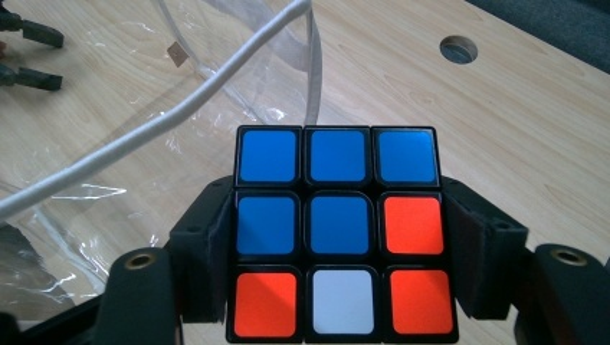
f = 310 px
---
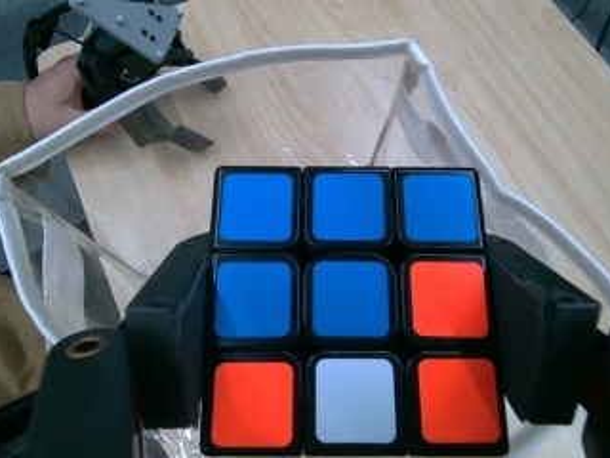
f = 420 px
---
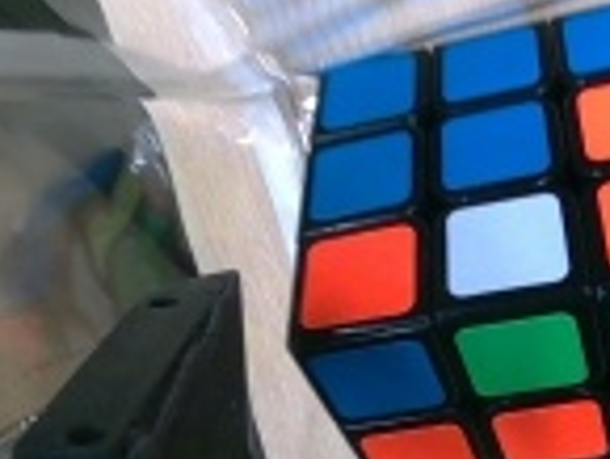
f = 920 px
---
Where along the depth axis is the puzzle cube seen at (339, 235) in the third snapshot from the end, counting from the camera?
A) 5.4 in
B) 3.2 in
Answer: B) 3.2 in
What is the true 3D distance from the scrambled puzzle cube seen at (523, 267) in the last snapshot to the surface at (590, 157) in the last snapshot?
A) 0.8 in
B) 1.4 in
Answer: A) 0.8 in
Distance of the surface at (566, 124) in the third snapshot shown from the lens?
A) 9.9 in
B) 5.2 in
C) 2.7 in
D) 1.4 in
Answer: B) 5.2 in
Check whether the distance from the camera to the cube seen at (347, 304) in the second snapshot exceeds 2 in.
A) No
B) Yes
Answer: B) Yes
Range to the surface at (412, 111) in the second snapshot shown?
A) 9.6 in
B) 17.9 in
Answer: A) 9.6 in
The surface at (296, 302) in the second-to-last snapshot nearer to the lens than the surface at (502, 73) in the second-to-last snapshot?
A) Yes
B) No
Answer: A) Yes
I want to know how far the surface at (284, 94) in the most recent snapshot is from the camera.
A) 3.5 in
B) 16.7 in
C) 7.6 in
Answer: C) 7.6 in
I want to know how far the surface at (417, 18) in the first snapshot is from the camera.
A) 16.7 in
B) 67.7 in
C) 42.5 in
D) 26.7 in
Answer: A) 16.7 in
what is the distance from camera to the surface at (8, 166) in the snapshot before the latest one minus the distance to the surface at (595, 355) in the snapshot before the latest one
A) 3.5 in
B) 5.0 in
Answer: B) 5.0 in
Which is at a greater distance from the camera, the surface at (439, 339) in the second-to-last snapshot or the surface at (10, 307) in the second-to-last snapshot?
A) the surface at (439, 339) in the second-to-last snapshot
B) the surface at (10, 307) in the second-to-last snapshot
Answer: B) the surface at (10, 307) in the second-to-last snapshot
